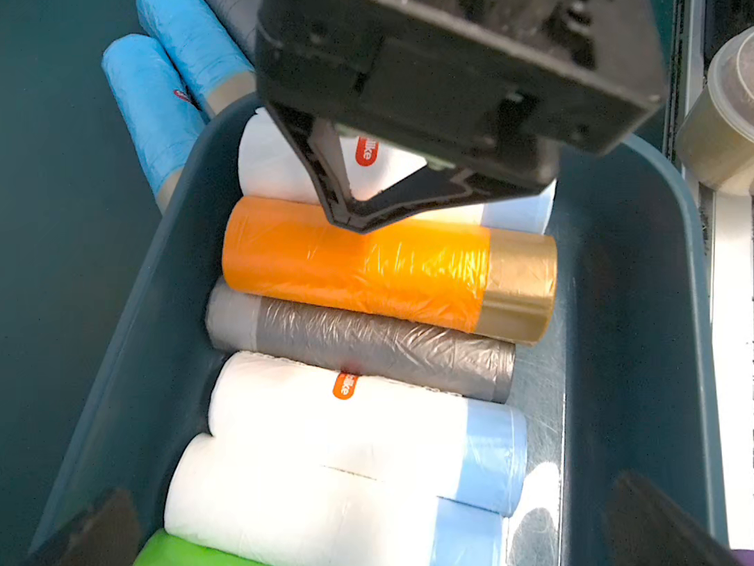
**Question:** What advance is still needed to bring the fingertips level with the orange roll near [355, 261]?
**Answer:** 11.4 cm.

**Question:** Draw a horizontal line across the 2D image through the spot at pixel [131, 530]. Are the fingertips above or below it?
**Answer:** Above.

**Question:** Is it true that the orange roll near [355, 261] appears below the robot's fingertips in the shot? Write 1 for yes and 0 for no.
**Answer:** 0.

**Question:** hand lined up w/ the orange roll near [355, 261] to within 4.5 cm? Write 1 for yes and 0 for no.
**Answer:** 1

